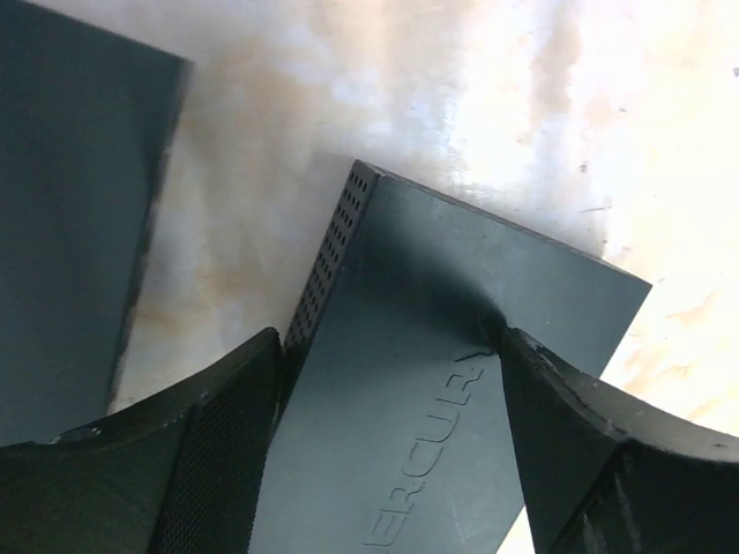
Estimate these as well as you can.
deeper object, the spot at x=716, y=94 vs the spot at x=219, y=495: the spot at x=716, y=94
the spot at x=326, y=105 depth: 5.4 inches
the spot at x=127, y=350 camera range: 5.9 inches
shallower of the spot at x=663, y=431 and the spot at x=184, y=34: the spot at x=663, y=431
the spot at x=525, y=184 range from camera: 6.3 inches
